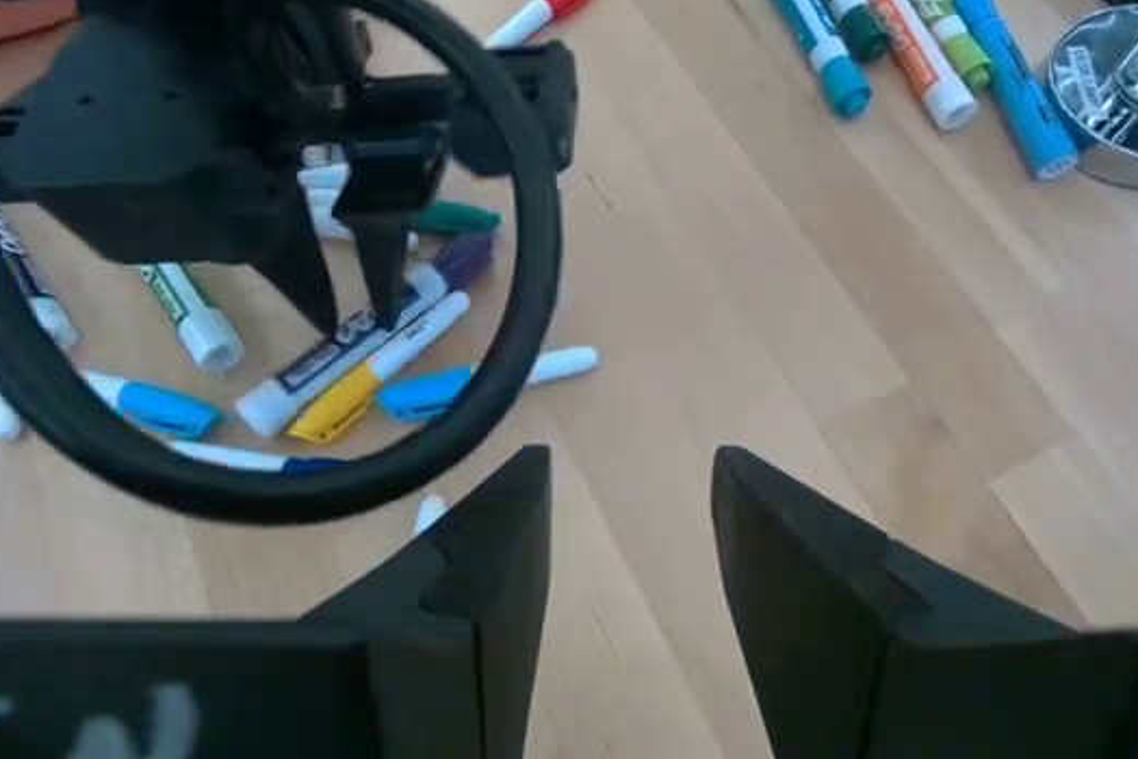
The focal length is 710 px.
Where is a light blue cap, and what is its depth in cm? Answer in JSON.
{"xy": [842, 76], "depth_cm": 34.2}
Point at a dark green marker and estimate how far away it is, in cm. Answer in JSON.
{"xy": [861, 27], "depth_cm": 35.7}
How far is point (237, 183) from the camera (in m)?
0.157
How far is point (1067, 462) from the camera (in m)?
0.278
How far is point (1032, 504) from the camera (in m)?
0.271
